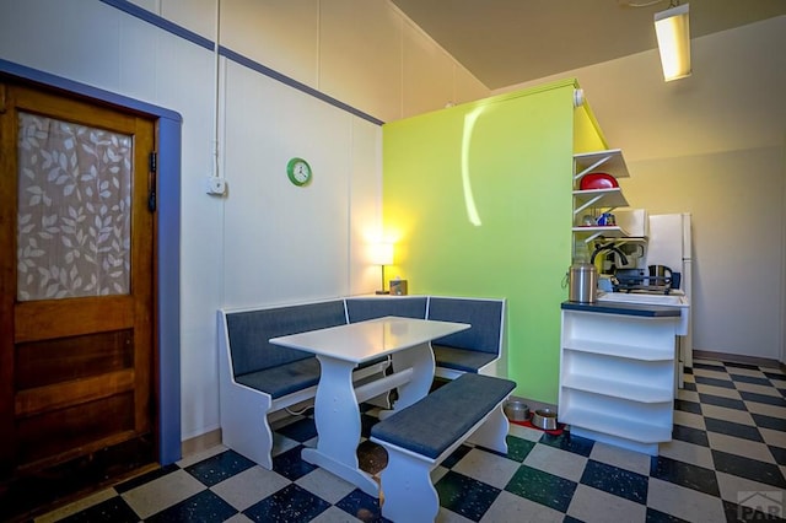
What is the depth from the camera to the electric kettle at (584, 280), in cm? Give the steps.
Edges: (582, 262), (582, 303)
True span across the view: about 30.4 cm
Span in pixels = 303 - 262 = 41 px
Focal length: about 360 px
Distance from the camera = focal length * true span / span in pixels = 360 * 30.4 / 41 = 266.9 cm
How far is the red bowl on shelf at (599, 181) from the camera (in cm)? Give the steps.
Edges: (579, 183), (617, 181)
True span across the view: about 30.8 cm
Span in pixels = sqrt((617 - 579)^2 + (183 - 181)^2) = 38 px
Distance from the camera = focal length * true span / span in pixels = 360 * 30.8 / 38 = 291.8 cm
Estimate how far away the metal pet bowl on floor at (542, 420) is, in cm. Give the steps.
Edges: (531, 419), (557, 419)
True span across the view: about 19.7 cm
Span in pixels = 557 - 531 = 26 px
Distance from the camera = focal length * true span / span in pixels = 360 * 19.7 / 26 = 272.8 cm
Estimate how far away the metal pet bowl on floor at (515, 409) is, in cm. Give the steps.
Edges: (504, 410), (530, 410)
True span across the view: about 20.9 cm
Span in pixels = 530 - 504 = 26 px
Distance from the camera = focal length * true span / span in pixels = 360 * 20.9 / 26 = 289.4 cm
